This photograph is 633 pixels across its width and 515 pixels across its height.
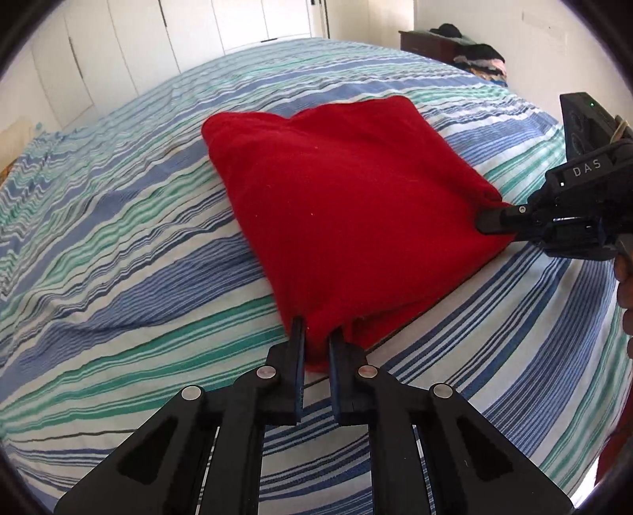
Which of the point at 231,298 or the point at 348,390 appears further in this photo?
the point at 231,298

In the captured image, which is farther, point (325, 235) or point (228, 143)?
point (228, 143)

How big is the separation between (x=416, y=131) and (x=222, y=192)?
18.0 centimetres

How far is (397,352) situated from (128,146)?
572 millimetres

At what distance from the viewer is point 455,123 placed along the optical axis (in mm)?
233

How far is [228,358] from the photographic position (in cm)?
11.8

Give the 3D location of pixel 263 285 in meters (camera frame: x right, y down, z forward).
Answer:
(-0.030, 0.014, 0.142)

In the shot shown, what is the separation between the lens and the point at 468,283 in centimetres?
12.4

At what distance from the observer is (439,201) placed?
147mm

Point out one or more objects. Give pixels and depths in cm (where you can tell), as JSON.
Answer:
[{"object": "dark dresser", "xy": [431, 43]}, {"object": "striped bedspread", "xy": [118, 246], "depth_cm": 19.7}, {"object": "folded red garment", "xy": [348, 197], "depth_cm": 13.1}]

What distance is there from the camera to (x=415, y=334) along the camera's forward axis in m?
0.111

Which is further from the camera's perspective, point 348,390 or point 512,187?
point 512,187

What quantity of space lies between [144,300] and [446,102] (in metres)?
0.447

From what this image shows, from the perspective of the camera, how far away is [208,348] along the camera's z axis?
0.400 ft

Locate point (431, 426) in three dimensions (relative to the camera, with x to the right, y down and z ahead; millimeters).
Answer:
(36, 50, 55)

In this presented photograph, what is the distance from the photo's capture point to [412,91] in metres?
0.299

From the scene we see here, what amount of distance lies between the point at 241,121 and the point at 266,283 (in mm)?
159

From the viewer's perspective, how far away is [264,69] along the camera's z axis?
0.482m
